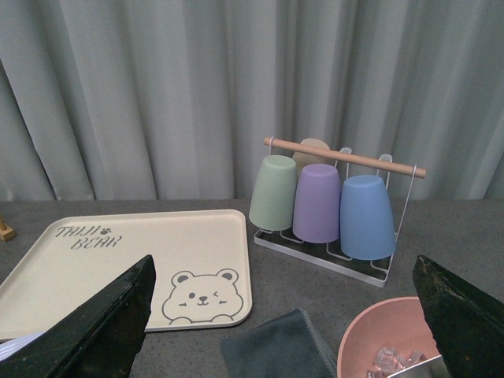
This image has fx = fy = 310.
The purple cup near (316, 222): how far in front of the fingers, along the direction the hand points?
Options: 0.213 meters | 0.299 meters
0.299 meters
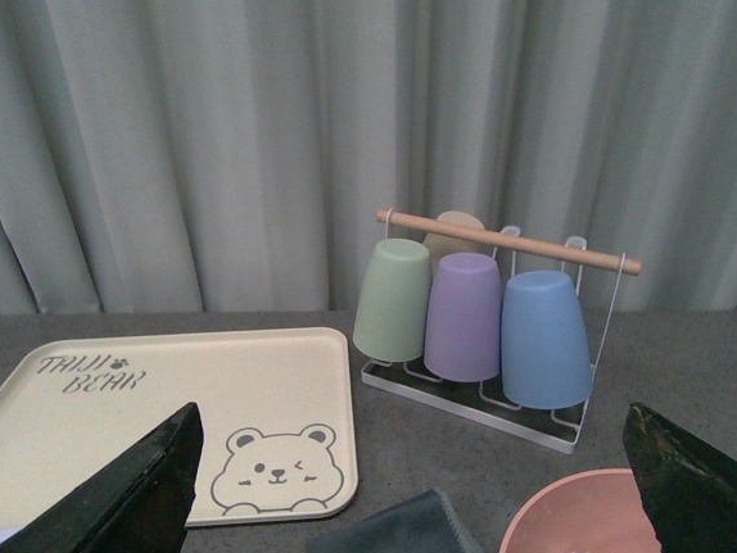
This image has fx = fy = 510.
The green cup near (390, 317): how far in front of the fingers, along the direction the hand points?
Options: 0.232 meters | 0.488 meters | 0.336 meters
0.336 meters
